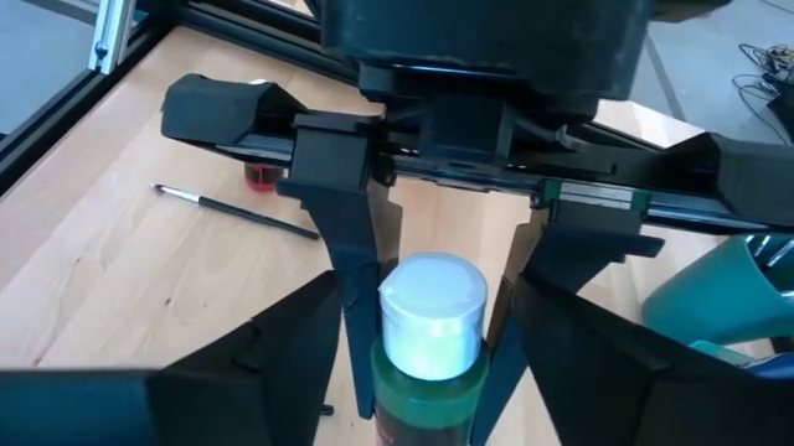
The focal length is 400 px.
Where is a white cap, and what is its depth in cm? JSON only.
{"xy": [434, 289], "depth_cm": 9.9}
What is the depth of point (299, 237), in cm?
34.2
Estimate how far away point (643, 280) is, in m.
0.423
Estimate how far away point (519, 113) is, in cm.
9.8
